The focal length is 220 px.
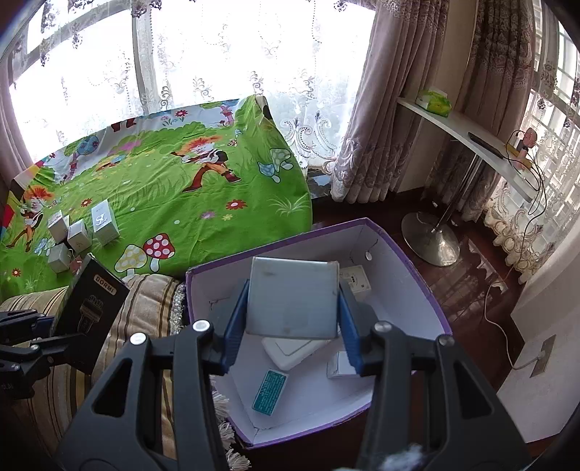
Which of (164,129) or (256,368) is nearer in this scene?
(256,368)

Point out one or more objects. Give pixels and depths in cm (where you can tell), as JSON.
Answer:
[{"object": "flat white box", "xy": [294, 296], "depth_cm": 10.3}, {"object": "black DORMI box", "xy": [90, 308]}, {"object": "green cartoon cloth", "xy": [163, 188], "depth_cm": 40.3}, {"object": "wall shelf", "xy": [450, 125], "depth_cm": 63.6}, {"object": "open purple bin", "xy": [417, 275], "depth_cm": 29.3}]

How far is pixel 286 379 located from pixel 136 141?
0.759 meters

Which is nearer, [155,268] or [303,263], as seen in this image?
[303,263]

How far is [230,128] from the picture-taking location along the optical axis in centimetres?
59.9

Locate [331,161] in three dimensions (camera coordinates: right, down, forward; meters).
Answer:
(0.210, -0.357, 1.200)

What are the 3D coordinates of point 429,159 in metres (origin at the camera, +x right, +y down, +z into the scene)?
(0.888, -0.432, 1.220)

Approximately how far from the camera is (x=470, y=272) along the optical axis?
1.092m

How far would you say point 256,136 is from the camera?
0.476 metres

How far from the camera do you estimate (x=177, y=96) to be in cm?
63.6

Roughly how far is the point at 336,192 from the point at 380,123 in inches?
17.84

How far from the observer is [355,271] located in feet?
1.193

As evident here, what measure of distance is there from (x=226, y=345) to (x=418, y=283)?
0.308 m

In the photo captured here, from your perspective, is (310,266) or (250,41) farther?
(250,41)

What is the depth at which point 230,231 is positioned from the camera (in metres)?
0.336

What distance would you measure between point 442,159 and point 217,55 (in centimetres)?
145.8

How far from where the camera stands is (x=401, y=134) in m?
0.950

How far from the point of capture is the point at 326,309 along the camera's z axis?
4.00 inches
